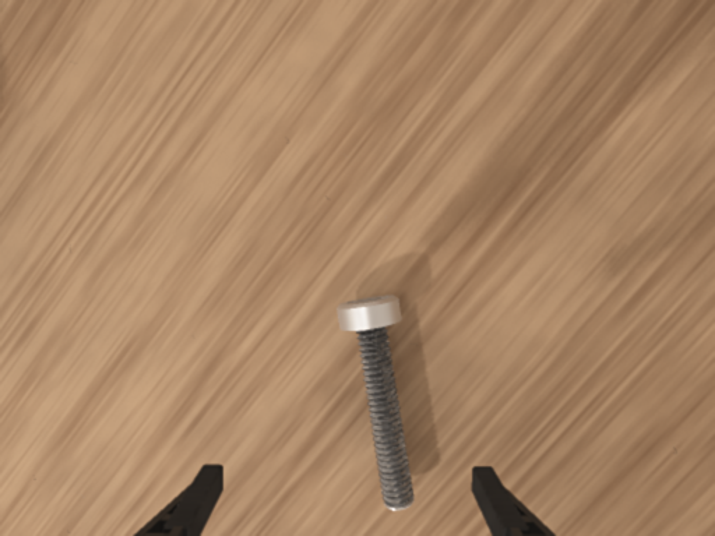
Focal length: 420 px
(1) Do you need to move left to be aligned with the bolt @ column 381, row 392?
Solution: no
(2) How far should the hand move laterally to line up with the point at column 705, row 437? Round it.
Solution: right: 17 cm
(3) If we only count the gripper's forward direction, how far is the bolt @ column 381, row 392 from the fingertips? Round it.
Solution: ~7 cm
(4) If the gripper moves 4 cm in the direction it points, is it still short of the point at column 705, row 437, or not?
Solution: yes
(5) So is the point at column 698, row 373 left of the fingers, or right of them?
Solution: right
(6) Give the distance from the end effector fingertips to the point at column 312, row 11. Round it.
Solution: ~22 cm
